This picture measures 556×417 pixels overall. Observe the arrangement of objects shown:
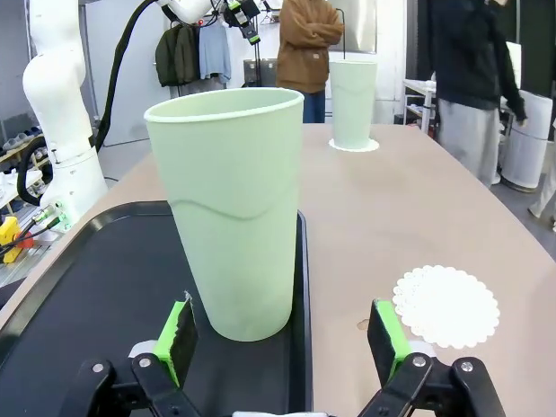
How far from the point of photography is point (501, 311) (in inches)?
8.81

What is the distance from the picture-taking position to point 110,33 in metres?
3.36

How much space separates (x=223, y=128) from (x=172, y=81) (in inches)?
154.30

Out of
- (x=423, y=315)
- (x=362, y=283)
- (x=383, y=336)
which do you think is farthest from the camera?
(x=362, y=283)

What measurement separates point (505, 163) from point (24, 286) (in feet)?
10.73

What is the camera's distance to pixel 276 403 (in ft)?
0.56

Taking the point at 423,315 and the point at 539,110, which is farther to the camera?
the point at 539,110

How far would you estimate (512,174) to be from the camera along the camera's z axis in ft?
7.82

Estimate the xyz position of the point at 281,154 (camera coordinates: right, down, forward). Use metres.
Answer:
(0.002, -0.026, 0.154)

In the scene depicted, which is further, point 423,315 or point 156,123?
point 423,315

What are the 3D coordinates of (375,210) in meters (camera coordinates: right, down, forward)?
(0.116, 0.002, 0.380)

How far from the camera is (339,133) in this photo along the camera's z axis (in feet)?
1.92

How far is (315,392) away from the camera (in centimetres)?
18.3

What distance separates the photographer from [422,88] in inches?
104.33

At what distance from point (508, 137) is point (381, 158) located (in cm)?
272.9

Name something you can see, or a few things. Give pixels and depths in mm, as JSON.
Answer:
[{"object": "table", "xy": [392, 201], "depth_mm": 398}, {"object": "free coaster", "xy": [446, 304], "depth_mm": 240}, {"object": "tray cup", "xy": [227, 209], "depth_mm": 158}]

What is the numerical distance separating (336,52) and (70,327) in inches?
155.73

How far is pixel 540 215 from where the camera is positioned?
198.5 cm
